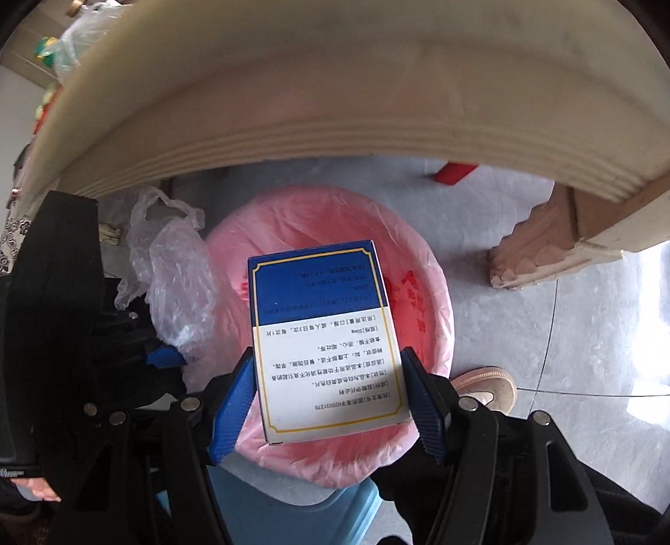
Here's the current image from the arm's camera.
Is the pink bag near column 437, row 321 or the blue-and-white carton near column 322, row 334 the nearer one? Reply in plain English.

The blue-and-white carton is the nearer one.

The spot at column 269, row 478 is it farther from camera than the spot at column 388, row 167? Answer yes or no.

No

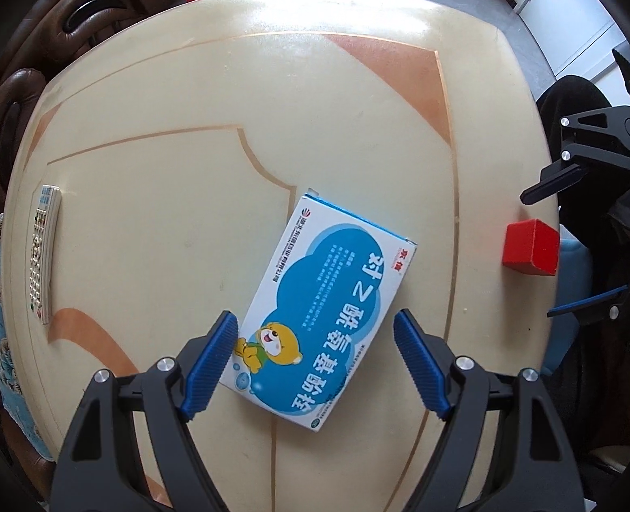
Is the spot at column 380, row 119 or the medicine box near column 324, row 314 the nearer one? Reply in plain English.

The medicine box near column 324, row 314 is the nearer one.

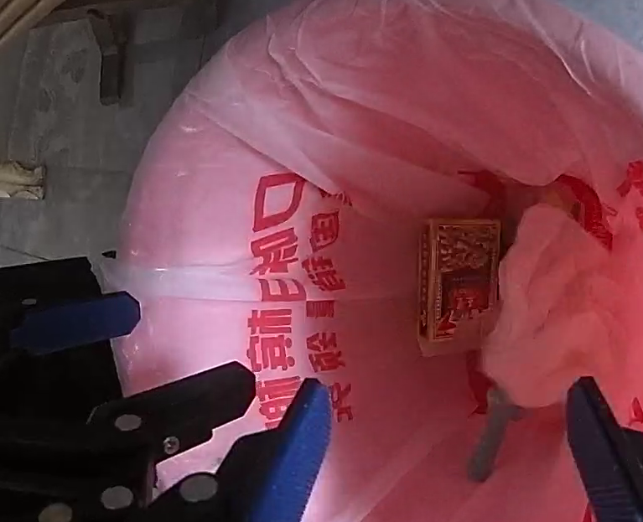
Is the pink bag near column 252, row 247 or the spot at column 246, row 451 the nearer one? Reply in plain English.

The spot at column 246, row 451 is the nearer one.

